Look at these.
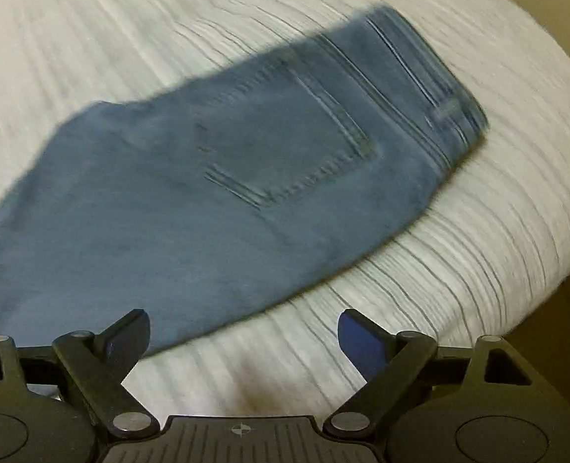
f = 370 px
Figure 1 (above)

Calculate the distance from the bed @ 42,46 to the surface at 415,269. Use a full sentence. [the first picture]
Going straight from the bed @ 42,46 to the surface at 415,269 covers 57.7 cm.
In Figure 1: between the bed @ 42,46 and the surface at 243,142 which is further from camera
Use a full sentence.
Of the bed @ 42,46 and the surface at 243,142, the more remote from the camera is the bed @ 42,46.
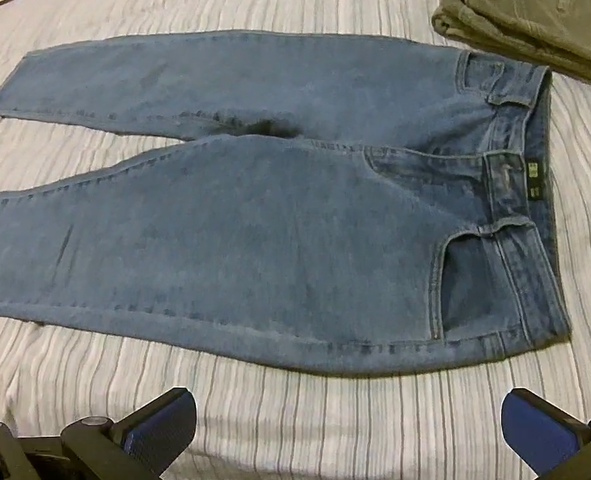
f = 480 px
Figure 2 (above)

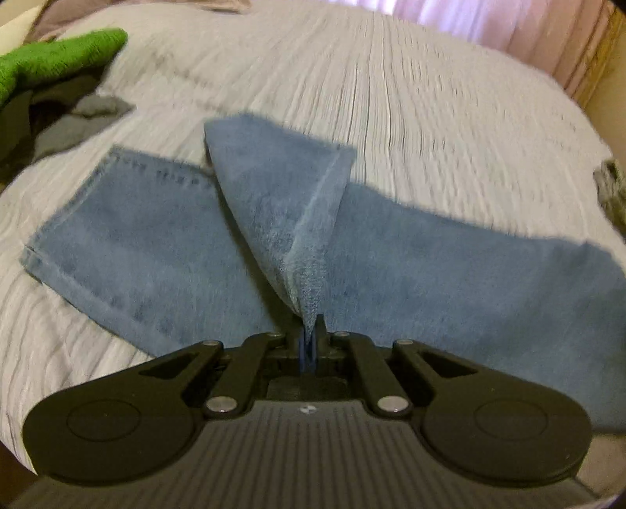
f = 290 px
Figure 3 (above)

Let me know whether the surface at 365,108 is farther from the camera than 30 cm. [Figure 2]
Yep.
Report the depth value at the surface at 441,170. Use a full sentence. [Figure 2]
Measured from the camera, the surface at 441,170 is 45.3 cm away.
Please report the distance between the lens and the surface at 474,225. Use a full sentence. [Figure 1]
The distance from the camera to the surface at 474,225 is 26.2 cm.
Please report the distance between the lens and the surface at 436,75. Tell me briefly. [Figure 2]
The depth of the surface at 436,75 is 54.0 cm.
